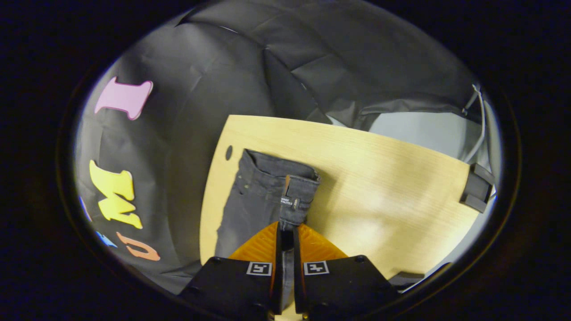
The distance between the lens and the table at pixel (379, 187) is 16.1 cm.
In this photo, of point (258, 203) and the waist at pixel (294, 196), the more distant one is point (258, 203).
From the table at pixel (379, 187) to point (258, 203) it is 23.1 cm.
